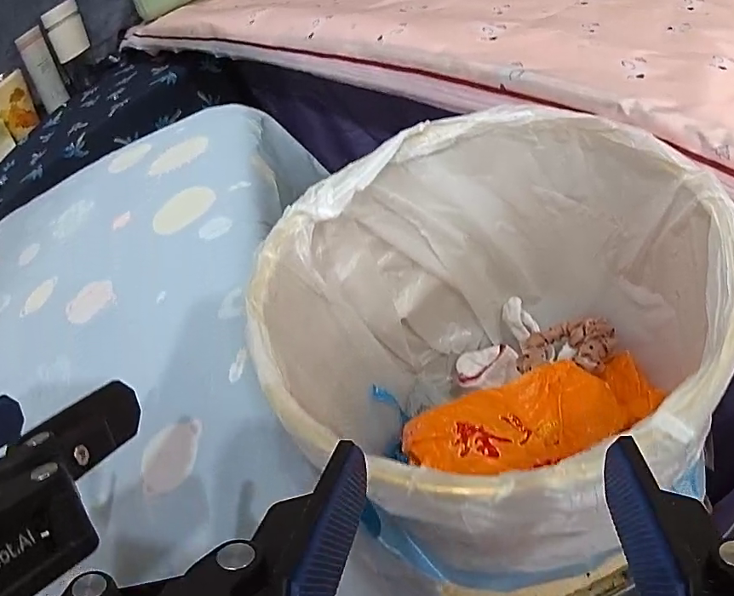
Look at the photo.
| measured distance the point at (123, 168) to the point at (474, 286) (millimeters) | 360 |
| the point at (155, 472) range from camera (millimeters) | 228 |
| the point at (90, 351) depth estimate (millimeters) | 302 |
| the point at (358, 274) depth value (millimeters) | 337 |
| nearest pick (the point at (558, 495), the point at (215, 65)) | point at (558, 495) |
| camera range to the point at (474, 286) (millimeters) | 395 |
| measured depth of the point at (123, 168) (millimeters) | 478 |
